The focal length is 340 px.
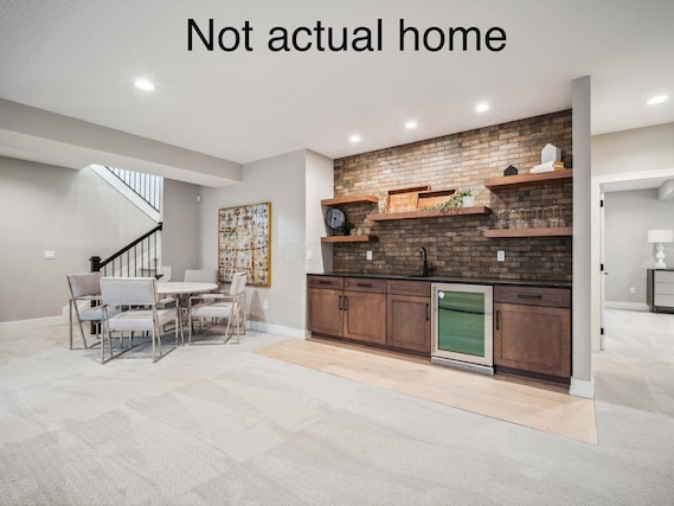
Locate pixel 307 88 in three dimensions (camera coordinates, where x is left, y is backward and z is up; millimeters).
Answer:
(271, -3105, 1495)

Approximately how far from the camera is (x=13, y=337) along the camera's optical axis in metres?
4.72

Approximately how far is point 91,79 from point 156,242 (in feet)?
13.0

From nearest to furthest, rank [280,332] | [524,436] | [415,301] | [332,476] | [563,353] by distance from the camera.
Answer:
[332,476]
[524,436]
[563,353]
[415,301]
[280,332]

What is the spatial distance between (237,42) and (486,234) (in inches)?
116

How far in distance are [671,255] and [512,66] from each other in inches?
287

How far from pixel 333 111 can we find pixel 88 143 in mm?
2810

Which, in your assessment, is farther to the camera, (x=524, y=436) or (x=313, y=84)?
(x=313, y=84)

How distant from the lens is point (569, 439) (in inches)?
88.4

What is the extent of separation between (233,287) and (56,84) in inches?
107

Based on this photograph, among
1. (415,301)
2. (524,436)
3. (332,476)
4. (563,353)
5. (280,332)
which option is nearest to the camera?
(332,476)

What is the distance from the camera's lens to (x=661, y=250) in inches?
282

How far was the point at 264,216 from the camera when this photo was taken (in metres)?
5.31

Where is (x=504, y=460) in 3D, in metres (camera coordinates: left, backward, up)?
(-0.97, -2.00, -1.20)

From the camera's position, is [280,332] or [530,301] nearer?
[530,301]

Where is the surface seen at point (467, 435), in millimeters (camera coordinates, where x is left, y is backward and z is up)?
(-860, -2271, -1206)

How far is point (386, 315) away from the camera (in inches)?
161

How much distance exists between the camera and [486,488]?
5.73 ft

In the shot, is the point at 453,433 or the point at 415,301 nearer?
the point at 453,433

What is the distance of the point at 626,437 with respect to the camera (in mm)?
2258

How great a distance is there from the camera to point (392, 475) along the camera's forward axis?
1.85 metres

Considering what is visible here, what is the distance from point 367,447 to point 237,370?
1.83m

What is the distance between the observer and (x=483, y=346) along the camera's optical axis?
3.42m
